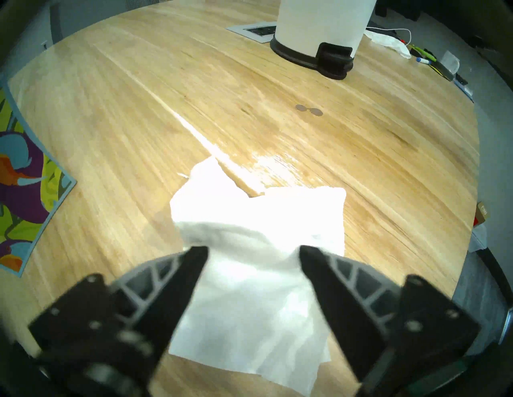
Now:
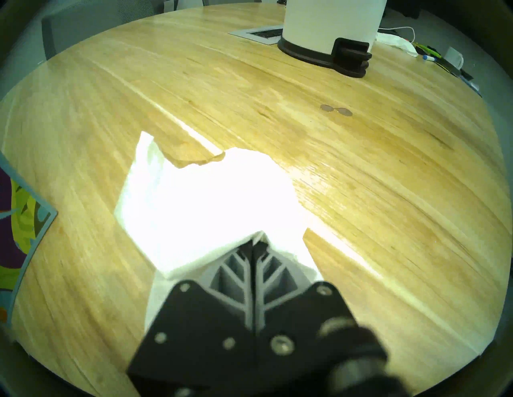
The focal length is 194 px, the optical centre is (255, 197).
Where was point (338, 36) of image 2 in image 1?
[322, 41]
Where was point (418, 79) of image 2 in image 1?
[400, 82]
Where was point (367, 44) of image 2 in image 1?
[351, 49]
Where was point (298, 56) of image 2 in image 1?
[287, 56]
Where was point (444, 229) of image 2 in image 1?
[381, 212]
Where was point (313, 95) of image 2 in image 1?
[290, 95]
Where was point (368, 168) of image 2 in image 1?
[323, 160]
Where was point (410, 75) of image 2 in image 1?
[392, 78]
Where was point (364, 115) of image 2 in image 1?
[332, 115]
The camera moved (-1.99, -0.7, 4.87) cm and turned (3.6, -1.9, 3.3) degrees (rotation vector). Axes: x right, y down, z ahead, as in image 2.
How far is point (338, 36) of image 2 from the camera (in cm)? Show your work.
Match in image 1: (322, 41)
Lens distortion: too large to triangulate
Depth by eye ≈ 26.1 cm
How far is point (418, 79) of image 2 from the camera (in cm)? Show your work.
Match in image 1: (400, 82)
Lens distortion: too large to triangulate
Depth by eye ≈ 35.1 cm
